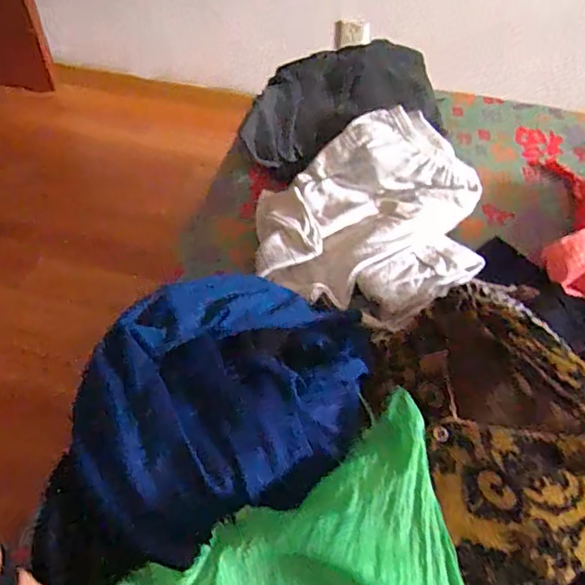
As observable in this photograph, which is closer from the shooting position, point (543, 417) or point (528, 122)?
point (543, 417)

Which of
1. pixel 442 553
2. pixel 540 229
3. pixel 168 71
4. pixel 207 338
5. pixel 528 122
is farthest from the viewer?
pixel 168 71

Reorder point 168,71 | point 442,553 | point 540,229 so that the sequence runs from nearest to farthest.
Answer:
point 442,553
point 540,229
point 168,71

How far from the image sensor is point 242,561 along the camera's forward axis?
1.421 feet

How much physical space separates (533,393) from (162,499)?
1.141 ft

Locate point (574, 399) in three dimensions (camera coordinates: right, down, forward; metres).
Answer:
(0.250, 0.094, 0.463)

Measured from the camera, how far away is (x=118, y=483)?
1.605 ft

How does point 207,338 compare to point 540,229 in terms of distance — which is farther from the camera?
point 540,229

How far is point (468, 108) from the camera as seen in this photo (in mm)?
1037

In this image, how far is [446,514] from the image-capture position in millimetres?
453

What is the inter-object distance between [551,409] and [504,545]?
0.122m

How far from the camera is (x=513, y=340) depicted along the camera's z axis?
49.4 cm

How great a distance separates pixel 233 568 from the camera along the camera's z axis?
433 millimetres

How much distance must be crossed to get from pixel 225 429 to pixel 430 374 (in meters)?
0.207

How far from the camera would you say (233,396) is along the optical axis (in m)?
0.507

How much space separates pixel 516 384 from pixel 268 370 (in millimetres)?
228

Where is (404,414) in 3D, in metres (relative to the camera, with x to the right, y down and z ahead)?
(0.102, 0.111, 0.474)

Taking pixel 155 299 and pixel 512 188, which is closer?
pixel 155 299

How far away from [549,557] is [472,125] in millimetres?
801

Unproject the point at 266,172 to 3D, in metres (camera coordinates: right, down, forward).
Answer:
(-0.046, -0.211, 0.921)

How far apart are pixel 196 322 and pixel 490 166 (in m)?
0.668

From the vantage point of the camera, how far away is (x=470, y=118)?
3.339ft

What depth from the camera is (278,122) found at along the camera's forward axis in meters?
0.903
